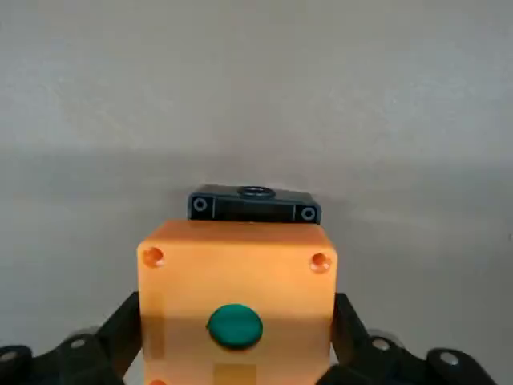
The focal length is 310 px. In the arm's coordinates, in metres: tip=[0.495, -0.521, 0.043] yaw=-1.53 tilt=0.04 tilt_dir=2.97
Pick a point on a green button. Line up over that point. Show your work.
Green button: pixel (234, 325)
Where the gripper would land: (241, 297)
Offset right in the image ≈ -0.001 m
Offset up in the image ≈ 0.006 m (as if seen from straight overhead; perspective puts the point's pixel below the landing spot)
Image right, in the arm's axes = (cos(yaw), sin(yaw)) = (cos(-1.53), sin(-1.53)) = (0.041, -0.999)
Image up, in the arm's axes = (-sin(yaw), cos(yaw)) = (0.999, 0.041)
Move = offset right · image right + offset up · image up = -0.001 · (0.041, -0.999) + 0.006 · (0.999, 0.041) = (0.006, 0.001) m
Goal = tip + move = (0.495, -0.521) + (0.006, 0.001) = (0.501, -0.520) m
Length of the move = √(0.006² + 0.001²) = 0.006 m
Already lined up (within 0.02 m)? 0.006 < 0.02, so yes
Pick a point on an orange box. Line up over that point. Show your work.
Orange box: pixel (200, 266)
Where the gripper would land: (241, 297)
Offset right in the image ≈ -0.013 m
Offset up in the image ≈ 0.030 m
Image right, in the arm's axes = (cos(yaw), sin(yaw)) = (cos(-1.53), sin(-1.53)) = (0.041, -0.999)
Image up, in the arm's axes = (-sin(yaw), cos(yaw)) = (0.999, 0.041)
Move = offset right · image right + offset up · image up = -0.013 · (0.041, -0.999) + 0.030 · (0.999, 0.041) = (0.029, 0.014) m
Goal = tip + move = (0.495, -0.521) + (0.029, 0.014) = (0.524, -0.507) m
Length of the move = √(0.029² + 0.014²) = 0.032 m
Already lined up (within 0.02 m)? 0.032 ≥ 0.02, so no
